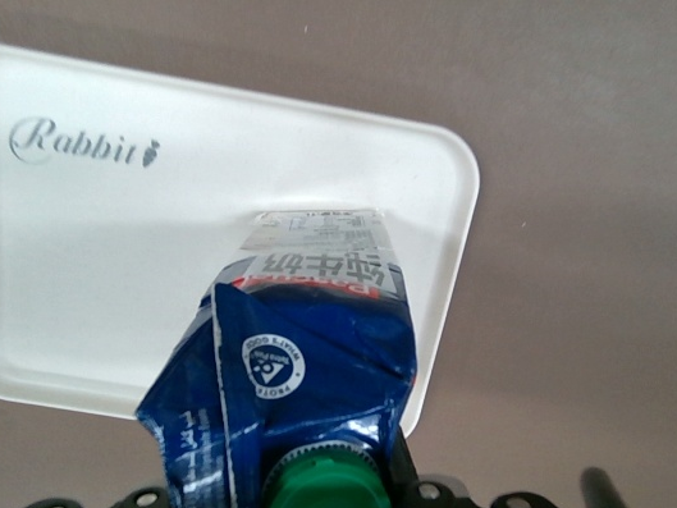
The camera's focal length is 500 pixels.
Question: Estimate the camera's range to the point at (x=280, y=358). Reply in plain English.
Answer: Maybe 117 mm.

Question: Estimate the camera's range to the tray at (x=91, y=268). Reply in plain English.
Answer: Maybe 304 mm.

Question: Estimate the camera's range to the milk at (x=307, y=380). Reply in plain English.
Answer: Maybe 116 mm.

Question: Estimate the camera's range to the point at (x=570, y=403). Reply in plain English.
Answer: Maybe 341 mm.

Question: Estimate the camera's range to the point at (x=405, y=333). Reply in plain English.
Answer: Maybe 128 mm.

Question: Estimate the camera's range to the point at (x=69, y=51). Reply in plain English.
Answer: Maybe 275 mm.

Question: Distance from camera to the point at (x=366, y=211): does it exceed 400 mm?
Answer: no

